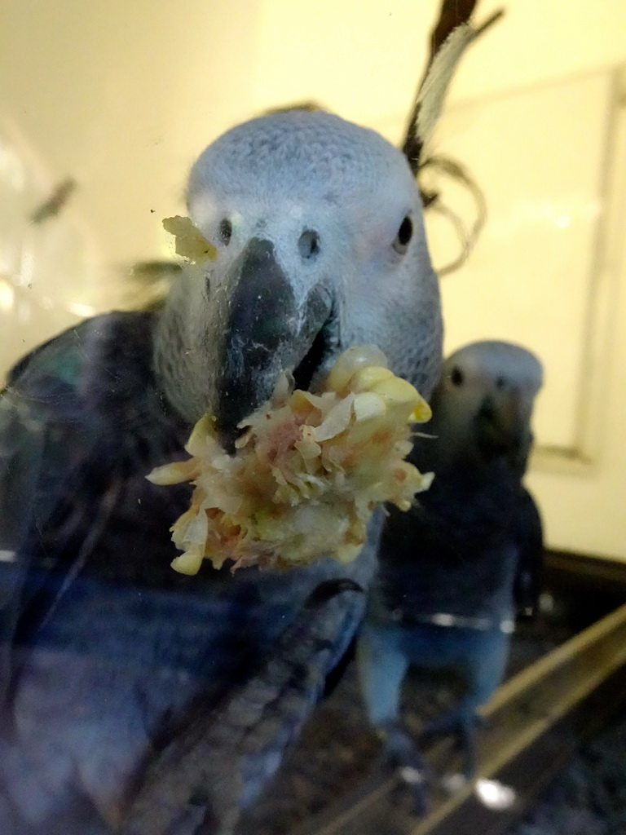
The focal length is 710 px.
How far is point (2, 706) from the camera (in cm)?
24.0
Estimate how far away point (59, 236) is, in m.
0.211
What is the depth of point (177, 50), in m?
0.224
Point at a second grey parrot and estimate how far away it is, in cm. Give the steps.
Pixel: (458, 551)
Edges: (421, 805), (505, 344)
Apparent span = √((505 − 421)² + (805 − 344)²) = 469 px
Physical span ≈ 25.0 cm
Distance = focal length × physical span / apparent span = 710 × 25.0 / 469 = 37.8 cm
